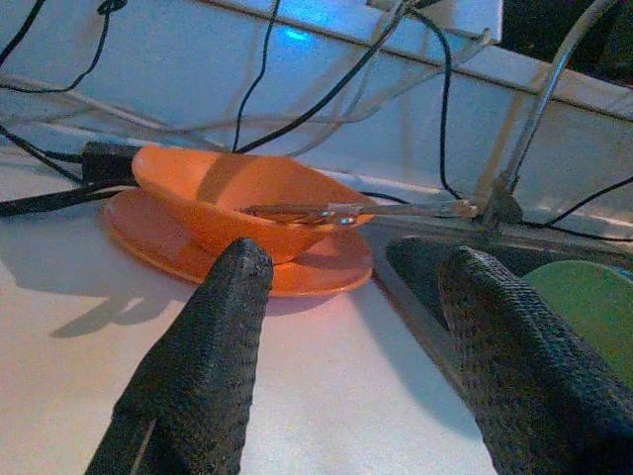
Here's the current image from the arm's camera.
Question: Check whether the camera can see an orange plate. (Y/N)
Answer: Y

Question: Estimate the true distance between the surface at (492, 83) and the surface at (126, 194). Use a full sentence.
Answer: Measured point to point, the surface at (492, 83) and the surface at (126, 194) are 0.479 m apart.

